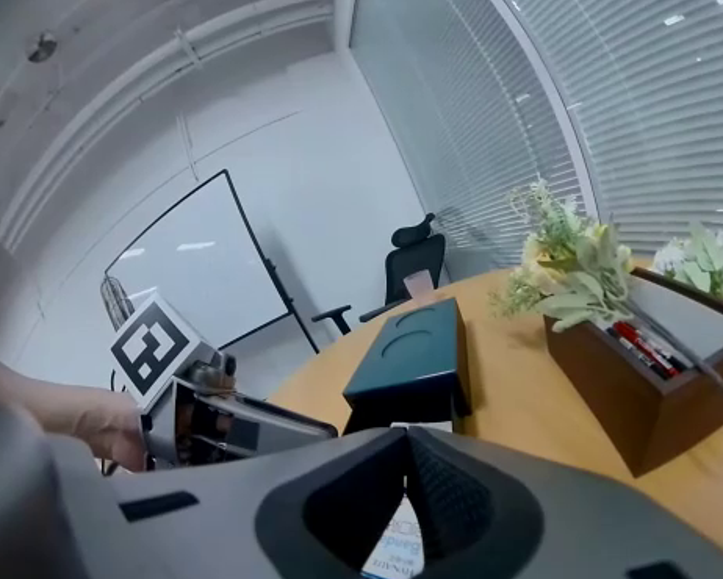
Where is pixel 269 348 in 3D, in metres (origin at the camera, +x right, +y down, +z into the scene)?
(-0.654, 0.402, 1.621)

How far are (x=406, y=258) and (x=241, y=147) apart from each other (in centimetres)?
142.4

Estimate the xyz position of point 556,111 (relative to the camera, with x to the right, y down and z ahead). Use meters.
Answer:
(0.442, -0.450, 0.382)

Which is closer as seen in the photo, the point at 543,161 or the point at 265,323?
the point at 543,161

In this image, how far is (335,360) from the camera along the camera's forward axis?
590mm

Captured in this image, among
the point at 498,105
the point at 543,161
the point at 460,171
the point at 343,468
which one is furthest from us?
the point at 460,171

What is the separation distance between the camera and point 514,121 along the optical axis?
0.545 meters

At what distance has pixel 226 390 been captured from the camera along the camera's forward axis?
18.9 cm

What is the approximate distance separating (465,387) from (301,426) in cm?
18.5

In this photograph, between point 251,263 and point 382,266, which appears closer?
point 251,263

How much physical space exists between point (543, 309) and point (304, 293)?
157.6cm

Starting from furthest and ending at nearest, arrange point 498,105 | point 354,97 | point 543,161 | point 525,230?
point 354,97, point 525,230, point 498,105, point 543,161

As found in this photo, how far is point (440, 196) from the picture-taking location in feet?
3.921

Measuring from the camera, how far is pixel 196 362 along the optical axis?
166 millimetres

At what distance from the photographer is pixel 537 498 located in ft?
0.110

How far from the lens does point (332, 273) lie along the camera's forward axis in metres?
1.626

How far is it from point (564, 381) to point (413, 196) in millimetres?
1509

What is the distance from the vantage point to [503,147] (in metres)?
0.640

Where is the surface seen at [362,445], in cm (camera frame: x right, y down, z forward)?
(-0.1, 5.6, 7.5)

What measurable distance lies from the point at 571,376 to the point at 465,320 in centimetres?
28.3

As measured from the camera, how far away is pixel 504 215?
77.8 centimetres

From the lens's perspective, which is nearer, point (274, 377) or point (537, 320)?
point (537, 320)

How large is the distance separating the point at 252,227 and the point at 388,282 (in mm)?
1014
